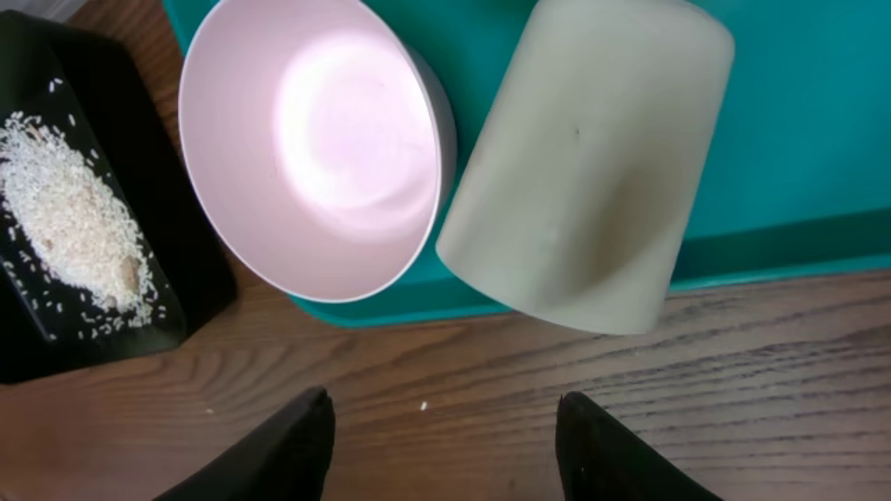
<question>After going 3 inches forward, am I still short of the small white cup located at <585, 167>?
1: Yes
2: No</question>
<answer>2</answer>
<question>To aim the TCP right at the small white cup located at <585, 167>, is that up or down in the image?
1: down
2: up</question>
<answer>2</answer>
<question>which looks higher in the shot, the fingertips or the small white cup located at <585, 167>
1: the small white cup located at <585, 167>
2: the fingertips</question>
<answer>1</answer>
